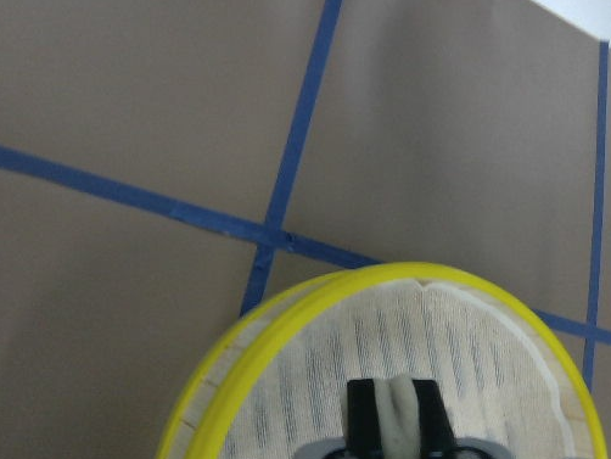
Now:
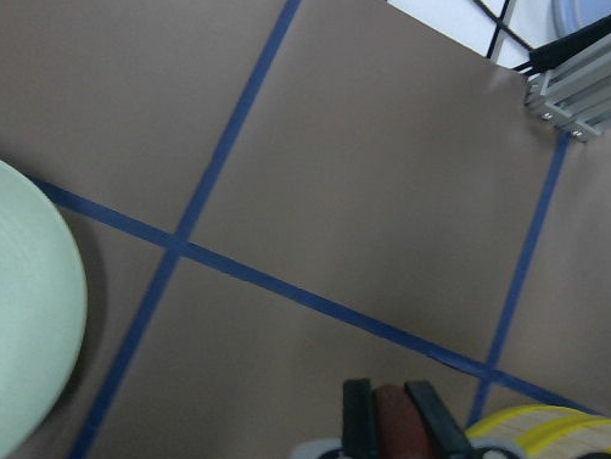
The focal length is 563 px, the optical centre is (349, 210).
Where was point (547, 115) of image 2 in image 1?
out of view
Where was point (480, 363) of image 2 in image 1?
[256, 224]
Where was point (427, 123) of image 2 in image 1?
out of view
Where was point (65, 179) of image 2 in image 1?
out of view
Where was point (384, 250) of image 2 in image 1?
[82, 66]
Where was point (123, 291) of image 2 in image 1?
out of view
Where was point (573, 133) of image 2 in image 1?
out of view
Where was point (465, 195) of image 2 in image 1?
out of view
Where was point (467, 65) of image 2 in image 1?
out of view
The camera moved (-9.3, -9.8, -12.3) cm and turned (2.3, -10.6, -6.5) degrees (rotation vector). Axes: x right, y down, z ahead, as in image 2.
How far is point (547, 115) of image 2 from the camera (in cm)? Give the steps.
Same point in image 1: out of view, so can't triangulate
Depth ≈ 46.5 cm
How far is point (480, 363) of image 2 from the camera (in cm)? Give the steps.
Same point in image 1: (256, 224)
Lens distortion: small
Corrected for the turn = (256, 224) rotated by (-2.3, 10.6, 6.5) degrees = (358, 242)
Parallax in x = 358 − 480 = -122 px
Pixels from centre = 358 − 349 = 9 px
Depth = (focal length × move right − pixels from centre × move ahead) ÷ parallax = (563 × (-9.3) − 9 × (-12.3)) ÷ (-122) = (-5235.9 − (-110.7)) ÷ (-122) = -5125.2 ÷ (-122) = 42.0 cm
